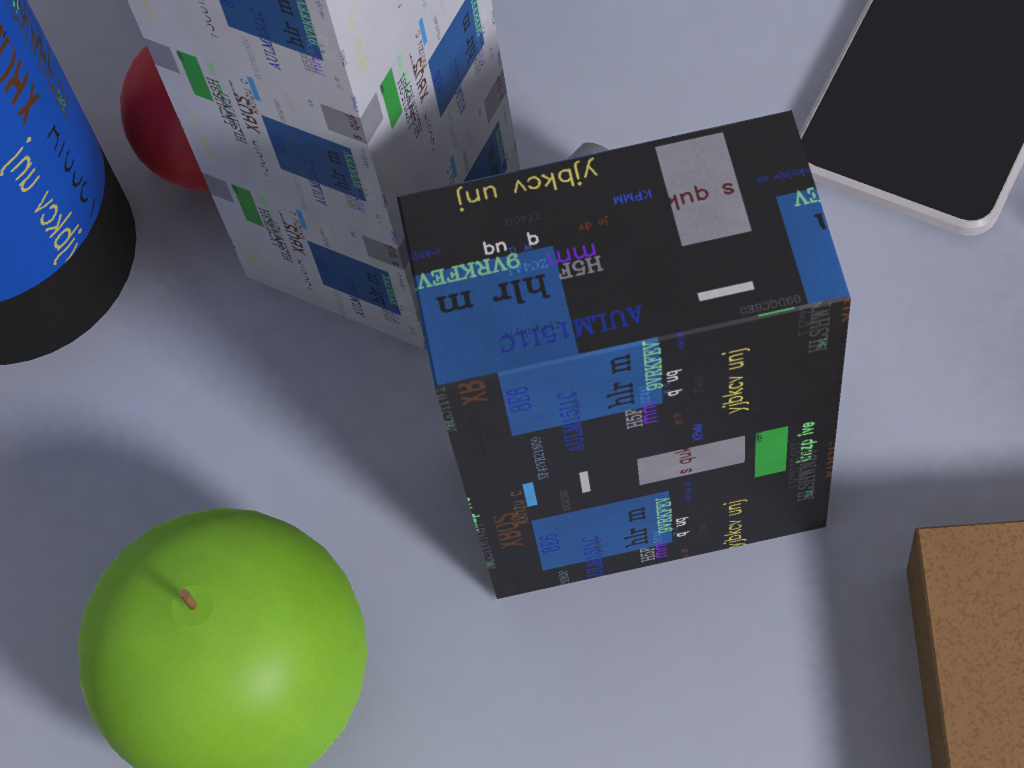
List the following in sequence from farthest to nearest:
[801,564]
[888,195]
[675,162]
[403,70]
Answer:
[888,195] > [801,564] > [403,70] > [675,162]

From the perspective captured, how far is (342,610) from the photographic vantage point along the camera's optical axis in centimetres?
58.1

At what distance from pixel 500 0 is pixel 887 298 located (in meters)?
0.183

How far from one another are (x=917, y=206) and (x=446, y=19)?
7.26 inches

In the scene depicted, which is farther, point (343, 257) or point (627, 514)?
point (343, 257)

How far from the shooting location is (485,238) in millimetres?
520

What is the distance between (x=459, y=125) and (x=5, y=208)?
0.462 feet

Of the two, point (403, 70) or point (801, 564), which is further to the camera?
point (801, 564)

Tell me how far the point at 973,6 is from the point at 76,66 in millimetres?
323

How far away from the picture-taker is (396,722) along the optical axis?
2.041 ft

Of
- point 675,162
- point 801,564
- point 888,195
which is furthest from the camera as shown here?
point 888,195

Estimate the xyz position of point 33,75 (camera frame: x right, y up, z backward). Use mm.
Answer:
(-142, 92, -604)

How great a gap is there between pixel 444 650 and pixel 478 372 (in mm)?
154

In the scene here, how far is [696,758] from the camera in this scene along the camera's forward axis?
1.995 ft

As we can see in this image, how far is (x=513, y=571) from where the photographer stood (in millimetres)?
618

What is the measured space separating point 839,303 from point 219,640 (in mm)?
193

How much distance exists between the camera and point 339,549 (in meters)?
0.649

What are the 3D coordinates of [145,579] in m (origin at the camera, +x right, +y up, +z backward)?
(-0.103, -0.055, -0.569)

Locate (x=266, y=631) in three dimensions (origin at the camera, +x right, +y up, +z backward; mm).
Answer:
(-68, -68, -561)

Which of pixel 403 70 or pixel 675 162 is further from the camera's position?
pixel 403 70

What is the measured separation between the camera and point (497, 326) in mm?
509

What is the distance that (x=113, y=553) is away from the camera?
0.656 meters

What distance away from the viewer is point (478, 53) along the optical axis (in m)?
0.618
